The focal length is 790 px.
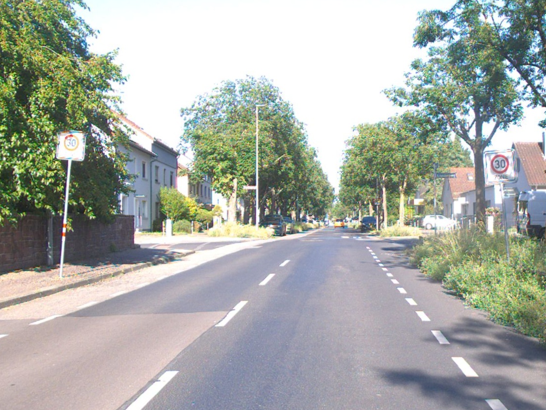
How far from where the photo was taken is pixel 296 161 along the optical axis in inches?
2793

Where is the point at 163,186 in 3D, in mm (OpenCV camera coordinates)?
(-9664, -1595, 72020)

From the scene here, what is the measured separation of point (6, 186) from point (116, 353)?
1284cm

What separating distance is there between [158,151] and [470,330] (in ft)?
197

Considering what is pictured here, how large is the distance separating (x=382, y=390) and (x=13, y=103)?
14.1 meters

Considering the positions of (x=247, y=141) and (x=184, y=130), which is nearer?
(x=247, y=141)

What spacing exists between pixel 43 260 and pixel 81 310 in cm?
1019

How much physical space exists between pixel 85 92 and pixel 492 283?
34.2 ft

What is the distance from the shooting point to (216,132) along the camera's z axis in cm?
5566

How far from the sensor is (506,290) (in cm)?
1144

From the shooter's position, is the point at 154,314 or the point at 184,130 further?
the point at 184,130

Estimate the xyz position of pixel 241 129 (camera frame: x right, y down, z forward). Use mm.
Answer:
(-2242, -5328, 58924)

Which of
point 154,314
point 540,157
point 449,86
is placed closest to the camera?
point 154,314

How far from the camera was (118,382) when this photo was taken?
24.7 ft

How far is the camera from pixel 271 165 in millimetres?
65771

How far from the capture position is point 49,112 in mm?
19845

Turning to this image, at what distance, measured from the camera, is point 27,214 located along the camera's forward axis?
22.4 metres

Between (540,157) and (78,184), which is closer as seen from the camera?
(78,184)

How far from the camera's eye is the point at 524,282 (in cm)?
1130

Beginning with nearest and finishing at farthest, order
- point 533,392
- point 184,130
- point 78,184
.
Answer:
1. point 533,392
2. point 78,184
3. point 184,130

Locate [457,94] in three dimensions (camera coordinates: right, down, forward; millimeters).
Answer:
(6579, -3772, 27760)

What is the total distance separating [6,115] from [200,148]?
122 ft

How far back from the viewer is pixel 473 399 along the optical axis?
651 centimetres
